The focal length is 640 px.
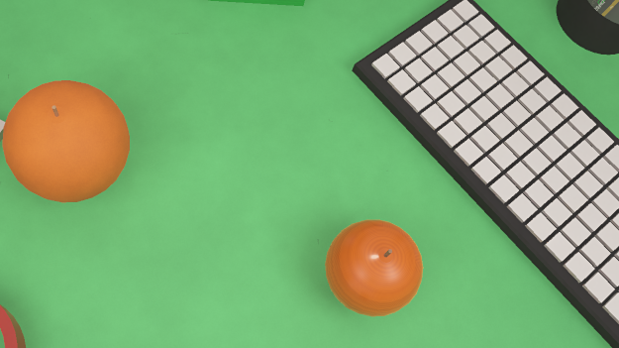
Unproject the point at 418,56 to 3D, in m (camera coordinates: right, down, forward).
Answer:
(0.089, -0.097, 0.536)

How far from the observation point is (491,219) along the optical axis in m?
0.505

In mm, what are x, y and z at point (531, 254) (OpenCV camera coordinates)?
(163, 59, 489)

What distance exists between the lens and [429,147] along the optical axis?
51.1cm

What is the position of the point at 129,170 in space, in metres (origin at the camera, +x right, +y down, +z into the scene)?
(-0.134, -0.003, 0.470)

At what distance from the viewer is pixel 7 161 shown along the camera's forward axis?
1.336 ft

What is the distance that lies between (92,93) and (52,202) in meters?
0.092

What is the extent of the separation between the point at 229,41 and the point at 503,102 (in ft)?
0.746

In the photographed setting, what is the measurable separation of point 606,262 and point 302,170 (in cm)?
23.3

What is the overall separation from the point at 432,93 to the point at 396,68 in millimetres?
35

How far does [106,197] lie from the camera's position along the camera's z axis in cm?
45.9

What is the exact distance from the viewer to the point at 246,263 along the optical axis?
45.8cm

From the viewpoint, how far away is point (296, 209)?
481mm

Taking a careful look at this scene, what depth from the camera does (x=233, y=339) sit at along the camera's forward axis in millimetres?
436

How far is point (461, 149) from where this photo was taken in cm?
50.5

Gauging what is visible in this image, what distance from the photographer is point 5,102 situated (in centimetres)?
47.4
